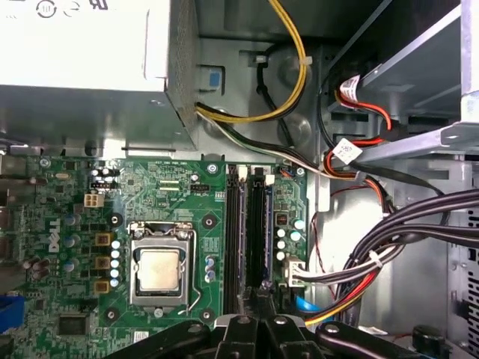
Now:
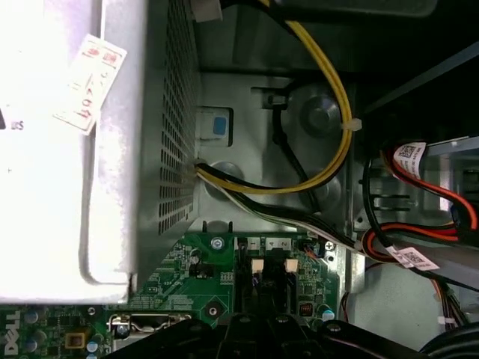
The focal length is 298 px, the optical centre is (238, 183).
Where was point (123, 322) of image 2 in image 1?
[139, 228]
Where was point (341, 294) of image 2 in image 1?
[311, 212]
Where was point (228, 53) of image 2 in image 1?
[220, 19]
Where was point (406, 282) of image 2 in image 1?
[365, 207]
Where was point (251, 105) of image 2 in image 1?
[239, 64]
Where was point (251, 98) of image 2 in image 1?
[239, 59]
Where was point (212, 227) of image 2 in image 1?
[209, 158]
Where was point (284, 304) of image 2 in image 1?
[264, 211]
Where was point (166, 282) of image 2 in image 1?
[172, 198]
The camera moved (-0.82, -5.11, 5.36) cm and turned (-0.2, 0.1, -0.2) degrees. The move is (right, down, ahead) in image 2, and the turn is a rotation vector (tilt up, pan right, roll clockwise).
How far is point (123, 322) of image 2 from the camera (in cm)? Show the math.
Match in image 1: (139, 228)
Lens distortion: small
Without the rotation = (139, 228) rotated by (0.2, -0.1, 0.2) degrees = (138, 227)
Shift in y = 227 - 322 = -95 px
Pixels from centre = 227 - 183 = 44 px
Depth = (focal length * move down - pixels from centre * move ahead) / shift = (298 * (-5.11) - 44 * 5.36) / (-95) = (-1522.78 - 235.84) / (-95) = -1758.62 / (-95) = 18.5 cm
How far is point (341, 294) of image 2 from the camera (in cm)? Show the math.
Match in image 1: (311, 212)
Lens distortion: small
Without the rotation = (311, 212) rotated by (0.2, -0.1, 0.2) degrees = (310, 211)
Shift in y = 211 - 294 = -83 px
Pixels from centre = 211 - 183 = 28 px
Depth = (focal length * move down - pixels from centre * move ahead) / shift = (298 * (-5.11) - 28 * 5.36) / (-83) = (-1522.78 - 150.08) / (-83) = -1672.86 / (-83) = 20.2 cm
